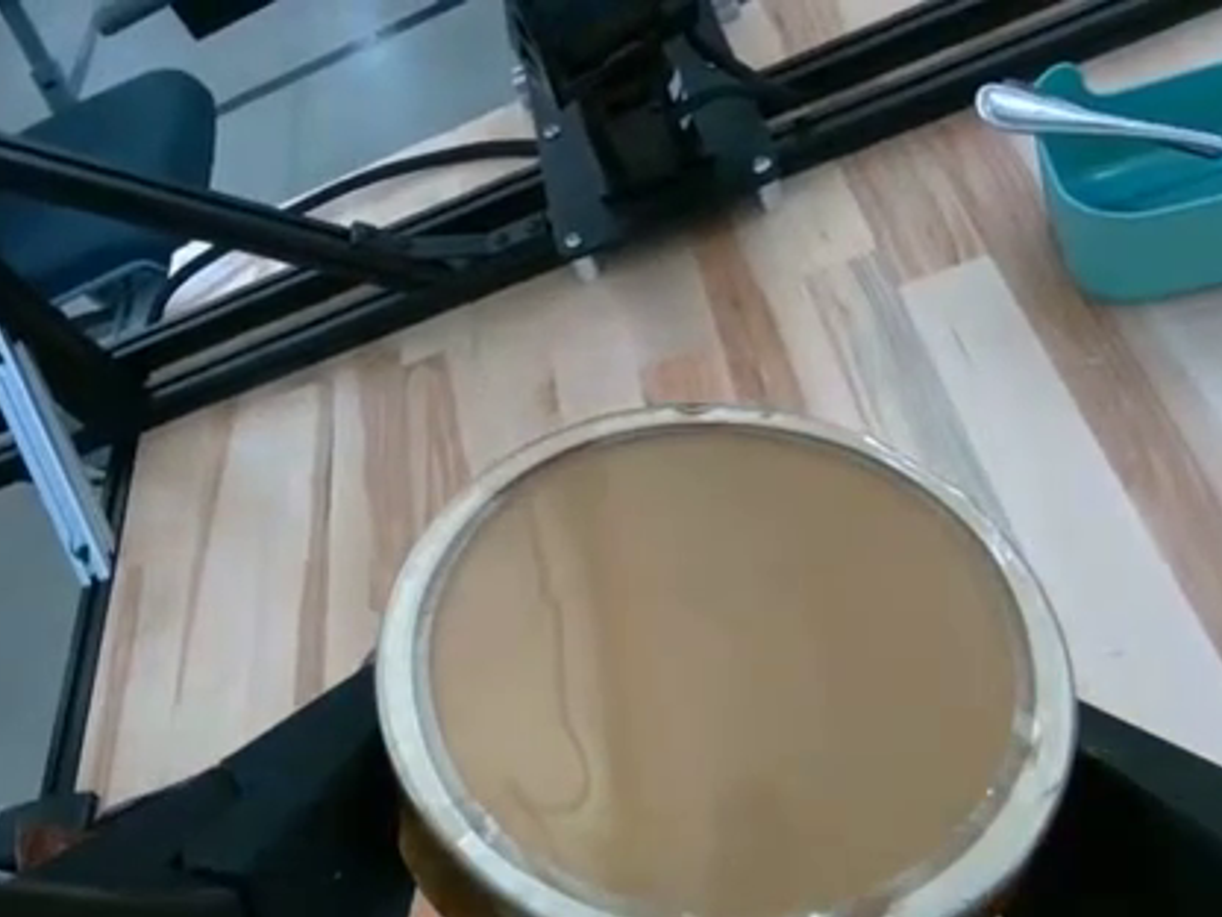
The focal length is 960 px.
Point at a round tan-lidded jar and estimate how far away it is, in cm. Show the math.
Location: (718, 721)
Edges: (380, 731), (1076, 731)
Apparent span = 1076 - 380 = 696 px
Physical span: about 5.7 cm
Distance = focal length * physical span / apparent span = 960 * 5.7 / 696 = 7.9 cm
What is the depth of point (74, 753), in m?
0.480
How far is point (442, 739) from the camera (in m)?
0.079
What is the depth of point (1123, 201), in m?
0.417
